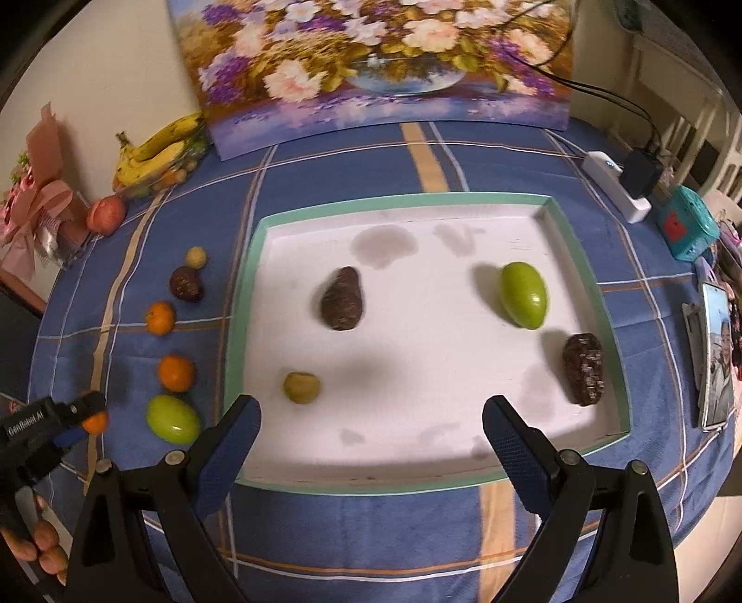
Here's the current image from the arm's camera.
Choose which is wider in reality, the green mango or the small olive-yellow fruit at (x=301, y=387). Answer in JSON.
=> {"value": "green mango"}
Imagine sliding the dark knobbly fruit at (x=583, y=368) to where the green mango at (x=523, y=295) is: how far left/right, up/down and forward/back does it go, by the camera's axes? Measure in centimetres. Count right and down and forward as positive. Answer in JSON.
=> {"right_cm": -4.1, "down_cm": -5.2, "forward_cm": 2.5}
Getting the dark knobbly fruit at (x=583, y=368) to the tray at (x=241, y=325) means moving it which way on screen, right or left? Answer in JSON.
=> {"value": "left"}
